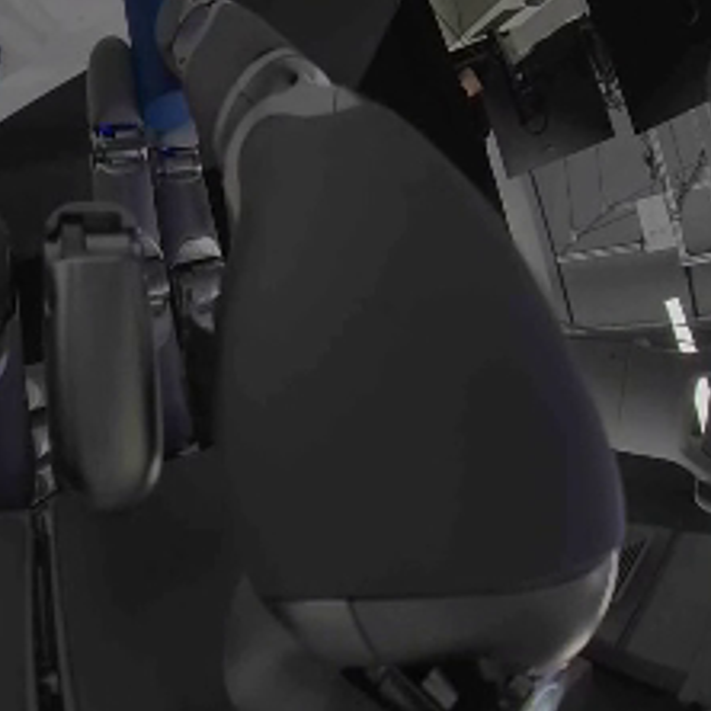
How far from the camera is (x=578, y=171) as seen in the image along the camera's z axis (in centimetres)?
371.3

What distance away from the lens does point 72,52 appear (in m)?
0.173

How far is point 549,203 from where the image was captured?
3.980 metres

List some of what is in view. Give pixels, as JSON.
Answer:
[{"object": "slim blue peg", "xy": [152, 43]}]

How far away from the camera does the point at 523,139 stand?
167.1 cm

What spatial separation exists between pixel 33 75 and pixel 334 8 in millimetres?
241

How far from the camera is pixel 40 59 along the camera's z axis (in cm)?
16.1

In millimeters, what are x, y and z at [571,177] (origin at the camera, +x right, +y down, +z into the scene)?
(2125, -1216, 3786)

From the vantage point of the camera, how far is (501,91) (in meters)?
1.667

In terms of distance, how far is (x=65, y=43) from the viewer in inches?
6.38

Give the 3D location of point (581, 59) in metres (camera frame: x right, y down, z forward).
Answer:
(0.886, -0.799, 1.344)

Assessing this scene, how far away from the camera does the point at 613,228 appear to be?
145.14 inches
